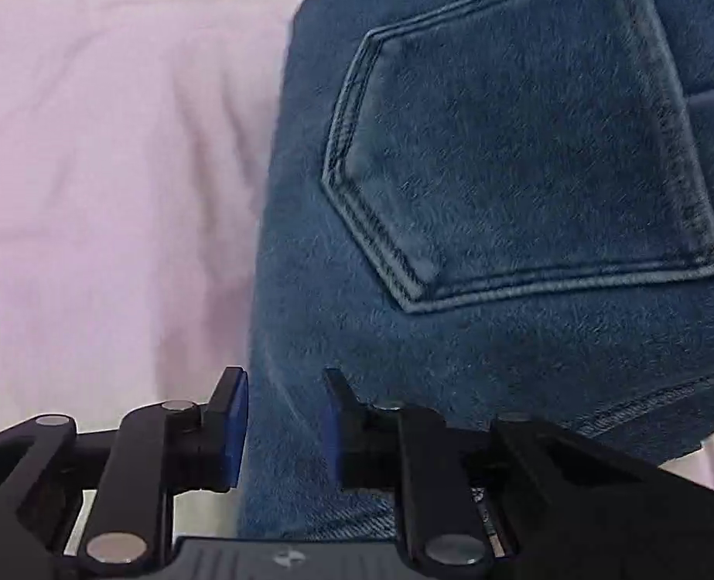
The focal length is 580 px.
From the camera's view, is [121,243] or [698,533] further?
[121,243]

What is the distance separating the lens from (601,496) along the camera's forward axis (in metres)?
0.069

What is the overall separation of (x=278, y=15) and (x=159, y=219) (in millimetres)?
164

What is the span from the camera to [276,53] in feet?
1.026

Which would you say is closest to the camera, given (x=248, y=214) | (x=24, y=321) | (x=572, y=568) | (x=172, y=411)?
(x=572, y=568)

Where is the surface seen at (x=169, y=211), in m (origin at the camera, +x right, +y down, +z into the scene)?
(-0.085, -0.036, 0.253)

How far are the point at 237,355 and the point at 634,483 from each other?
19.1 centimetres

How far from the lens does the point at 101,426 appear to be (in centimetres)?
21.4

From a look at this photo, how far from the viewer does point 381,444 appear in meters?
0.103

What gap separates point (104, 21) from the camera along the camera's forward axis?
0.277m

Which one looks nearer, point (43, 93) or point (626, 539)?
point (626, 539)

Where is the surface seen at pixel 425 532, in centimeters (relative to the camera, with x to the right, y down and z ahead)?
(0.9, 3.0, 6.7)

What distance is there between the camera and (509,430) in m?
0.093

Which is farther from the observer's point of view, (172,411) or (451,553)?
(172,411)

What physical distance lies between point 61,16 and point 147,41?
5.4 cm

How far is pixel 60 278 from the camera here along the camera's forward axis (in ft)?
0.740

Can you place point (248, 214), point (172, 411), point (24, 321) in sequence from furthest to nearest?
point (248, 214), point (24, 321), point (172, 411)

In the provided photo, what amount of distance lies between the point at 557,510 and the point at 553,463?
13 millimetres

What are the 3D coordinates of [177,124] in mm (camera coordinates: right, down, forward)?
(-89, -82, 269)

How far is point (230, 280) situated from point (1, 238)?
106 mm

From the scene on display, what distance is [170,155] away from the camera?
26.2 centimetres

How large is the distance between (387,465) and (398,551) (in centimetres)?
3.6

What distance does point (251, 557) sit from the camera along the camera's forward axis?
0.061 m
